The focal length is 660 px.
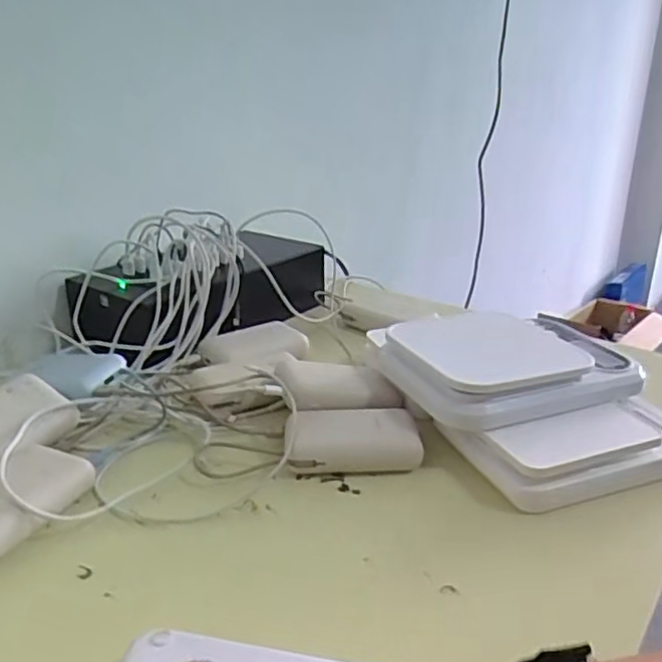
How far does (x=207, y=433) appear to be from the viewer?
1.755 feet

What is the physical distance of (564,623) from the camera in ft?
1.443

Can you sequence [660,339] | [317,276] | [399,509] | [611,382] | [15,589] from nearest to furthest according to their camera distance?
1. [15,589]
2. [399,509]
3. [611,382]
4. [317,276]
5. [660,339]

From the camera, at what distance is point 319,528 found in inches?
17.93

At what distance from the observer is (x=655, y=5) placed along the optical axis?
2.129m

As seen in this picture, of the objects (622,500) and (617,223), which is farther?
(617,223)

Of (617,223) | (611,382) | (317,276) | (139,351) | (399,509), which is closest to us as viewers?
(399,509)

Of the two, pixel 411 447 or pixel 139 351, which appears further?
pixel 139 351

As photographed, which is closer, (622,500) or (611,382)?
(622,500)

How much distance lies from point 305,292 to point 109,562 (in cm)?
48.2

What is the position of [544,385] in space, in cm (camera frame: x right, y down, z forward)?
(16.2, 4.1, 49.8)

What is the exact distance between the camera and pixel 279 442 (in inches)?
20.83

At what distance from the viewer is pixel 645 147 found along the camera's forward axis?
2.343m

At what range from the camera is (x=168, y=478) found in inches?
19.23

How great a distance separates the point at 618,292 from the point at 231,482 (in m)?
2.135

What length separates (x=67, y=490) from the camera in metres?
0.464

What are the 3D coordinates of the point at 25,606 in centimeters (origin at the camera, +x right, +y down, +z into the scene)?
(-17.2, 15.5, 37.0)

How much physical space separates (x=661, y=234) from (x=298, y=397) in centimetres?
253.4

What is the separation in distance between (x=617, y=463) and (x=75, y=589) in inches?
14.47

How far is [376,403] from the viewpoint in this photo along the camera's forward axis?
559mm

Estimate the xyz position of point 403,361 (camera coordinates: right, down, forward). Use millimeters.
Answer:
(60, 25, 544)

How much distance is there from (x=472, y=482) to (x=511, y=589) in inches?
2.96

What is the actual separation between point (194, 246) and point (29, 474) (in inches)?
10.68
